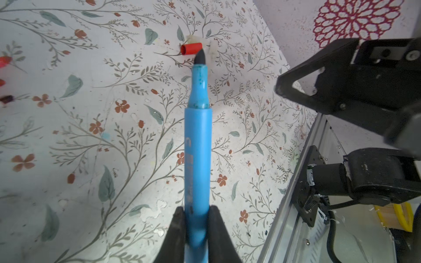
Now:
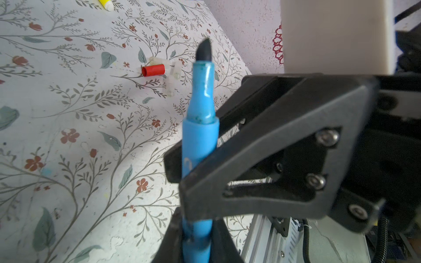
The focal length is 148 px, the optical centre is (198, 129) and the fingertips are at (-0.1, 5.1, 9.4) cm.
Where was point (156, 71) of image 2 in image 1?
[194, 49]
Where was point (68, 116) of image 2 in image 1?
[120, 88]
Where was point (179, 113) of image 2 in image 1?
[213, 94]
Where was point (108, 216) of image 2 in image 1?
[154, 181]
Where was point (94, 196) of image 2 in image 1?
[142, 162]
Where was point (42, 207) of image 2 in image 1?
[104, 165]
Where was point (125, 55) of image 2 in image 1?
[165, 32]
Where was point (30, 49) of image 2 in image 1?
[87, 23]
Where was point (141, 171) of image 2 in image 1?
[181, 145]
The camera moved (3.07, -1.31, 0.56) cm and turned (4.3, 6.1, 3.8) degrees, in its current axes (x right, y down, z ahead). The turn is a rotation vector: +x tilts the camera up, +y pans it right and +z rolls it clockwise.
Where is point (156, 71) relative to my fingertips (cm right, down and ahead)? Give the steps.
Match in image 1: (194, 49)
Lens distortion: small
Corrected for the turn = (194, 49) rotated by (-4.3, -6.1, -3.8) degrees = (174, 63)
Parallax in x = 174 − 156 = 18 px
Pixels from centre = 174 − 198 = -24 px
Depth = (focal length × move right − pixels from centre × move ahead) ÷ parallax = (148 × 3.07 − (-24) × 0.56) ÷ 18 = (454.36 − (-13.44)) ÷ 18 = 467.8 ÷ 18 = 26.0 cm
Right of the camera ≈ -7.3 cm
Down from the camera ≈ -9.6 cm
Offset = (right, down, depth) − fingertips = (-7.3, -9.6, 26.0) − (-0.1, 5.1, 9.4) = (-7.2, -14.7, 16.6) cm
Would closing now pinch that exact spot? no
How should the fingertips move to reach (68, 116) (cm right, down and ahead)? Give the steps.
Match in image 1: (120, 88)
Lens distortion: small
Corrected for the turn = (120, 88) rotated by (-4.3, -6.1, -3.8) degrees = (98, 103)
Parallax in x = 98 − 68 = 30 px
Pixels from centre = 98 − 198 = -100 px
Depth = (focal length × move right − pixels from centre × move ahead) ÷ parallax = (148 × 3.07 − (-100) × 0.56) ÷ 30 = (454.36 − (-56)) ÷ 30 = 510.36 ÷ 30 = 17.0 cm
Right of the camera = (x − centre x) × depth ÷ focal length = (68 − 198) × 17.0 ÷ 148 = -14.9 cm
Down from the camera = (y − centre y) × depth ÷ focal length = (116 − 129) × 17.0 ÷ 148 = -1.5 cm
Offset = (right, down, depth) − fingertips = (-14.9, -1.5, 17.0) − (-0.1, 5.1, 9.4) = (-14.8, -6.6, 7.6) cm
Would closing now pinch that exact spot? no
